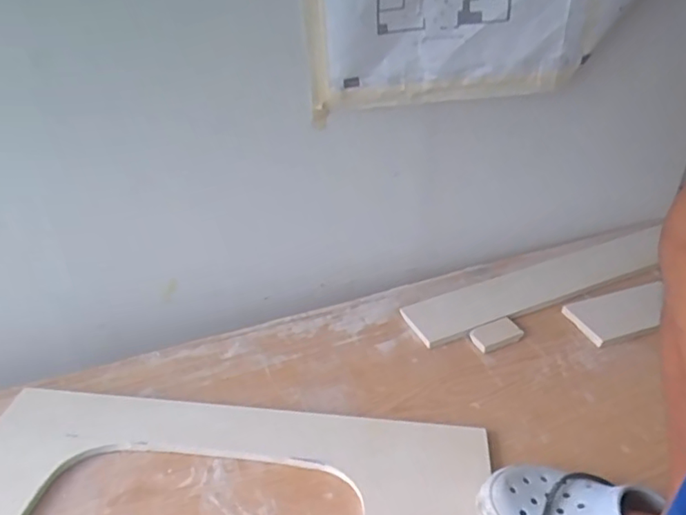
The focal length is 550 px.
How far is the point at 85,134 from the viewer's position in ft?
2.136

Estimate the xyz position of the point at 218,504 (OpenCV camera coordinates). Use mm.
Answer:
(-154, 305, 678)

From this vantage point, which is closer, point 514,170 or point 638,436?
point 638,436

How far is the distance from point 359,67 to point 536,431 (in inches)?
24.70

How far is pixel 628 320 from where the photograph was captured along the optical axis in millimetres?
951

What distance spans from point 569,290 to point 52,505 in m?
0.896

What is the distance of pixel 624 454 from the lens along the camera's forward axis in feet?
2.418

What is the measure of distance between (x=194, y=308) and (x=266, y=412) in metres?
0.368

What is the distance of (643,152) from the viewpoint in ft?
4.001

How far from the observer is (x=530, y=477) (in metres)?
0.641

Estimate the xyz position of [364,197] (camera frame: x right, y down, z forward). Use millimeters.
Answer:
(42, -115, 1046)

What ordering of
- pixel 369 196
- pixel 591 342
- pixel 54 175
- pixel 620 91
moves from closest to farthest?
pixel 54 175 → pixel 591 342 → pixel 369 196 → pixel 620 91

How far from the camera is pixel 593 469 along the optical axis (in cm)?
72.3

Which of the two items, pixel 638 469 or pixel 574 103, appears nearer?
pixel 638 469

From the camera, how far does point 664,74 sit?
1153 mm

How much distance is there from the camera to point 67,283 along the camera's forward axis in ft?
2.970

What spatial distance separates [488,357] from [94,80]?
2.258 feet

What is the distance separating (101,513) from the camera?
665 millimetres

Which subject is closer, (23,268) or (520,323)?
(23,268)

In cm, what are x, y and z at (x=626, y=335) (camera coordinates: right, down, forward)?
(47.7, 13.0, 91.9)

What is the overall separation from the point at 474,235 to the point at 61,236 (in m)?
0.794

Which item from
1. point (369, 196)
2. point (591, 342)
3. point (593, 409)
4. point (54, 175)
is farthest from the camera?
point (369, 196)

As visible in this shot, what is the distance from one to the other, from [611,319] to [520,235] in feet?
1.049
